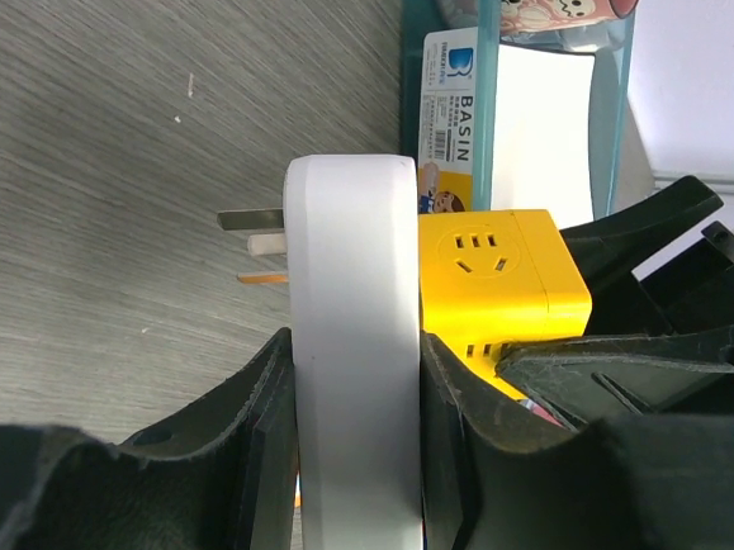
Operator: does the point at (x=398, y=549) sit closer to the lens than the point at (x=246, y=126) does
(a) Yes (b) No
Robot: a
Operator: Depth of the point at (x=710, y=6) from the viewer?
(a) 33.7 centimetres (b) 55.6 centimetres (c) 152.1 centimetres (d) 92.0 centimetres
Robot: b
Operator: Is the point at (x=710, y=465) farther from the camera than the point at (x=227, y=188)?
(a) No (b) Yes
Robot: a
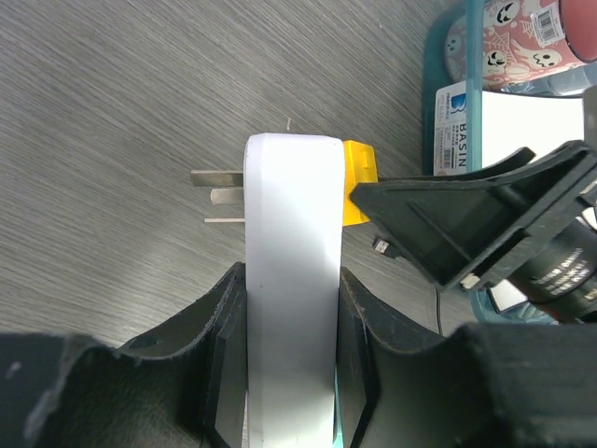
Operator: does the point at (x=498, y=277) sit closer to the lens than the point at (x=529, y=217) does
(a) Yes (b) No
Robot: b
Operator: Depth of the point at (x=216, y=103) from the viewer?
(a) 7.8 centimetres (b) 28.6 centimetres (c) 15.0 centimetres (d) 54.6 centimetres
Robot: b
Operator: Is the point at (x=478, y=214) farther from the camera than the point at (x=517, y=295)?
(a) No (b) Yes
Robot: a
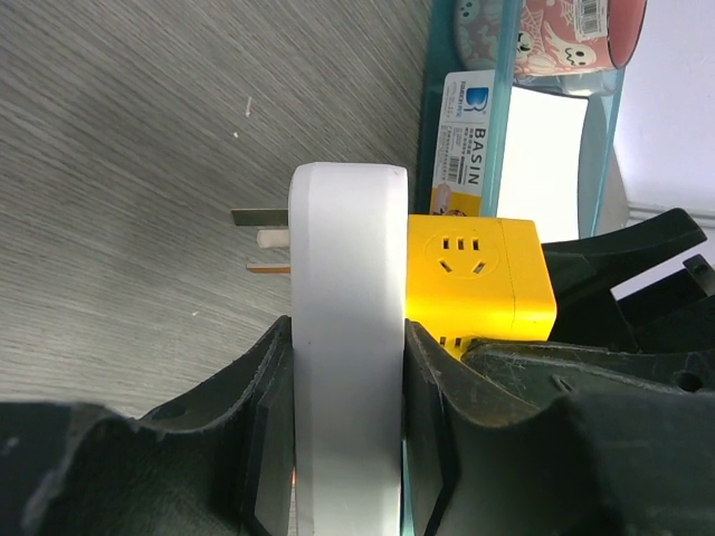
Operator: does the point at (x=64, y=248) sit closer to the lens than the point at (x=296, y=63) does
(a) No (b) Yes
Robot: b
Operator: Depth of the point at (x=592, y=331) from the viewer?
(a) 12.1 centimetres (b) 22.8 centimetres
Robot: b
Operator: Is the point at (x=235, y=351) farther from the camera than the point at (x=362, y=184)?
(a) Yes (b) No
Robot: a
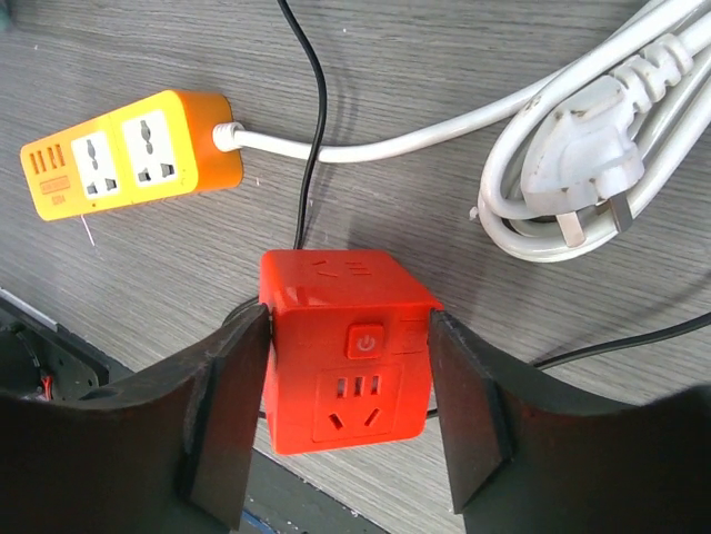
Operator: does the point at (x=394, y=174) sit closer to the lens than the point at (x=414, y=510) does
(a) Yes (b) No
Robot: a
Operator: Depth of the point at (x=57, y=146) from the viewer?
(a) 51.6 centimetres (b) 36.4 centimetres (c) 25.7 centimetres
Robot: c
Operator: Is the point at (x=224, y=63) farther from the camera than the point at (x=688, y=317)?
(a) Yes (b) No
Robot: a
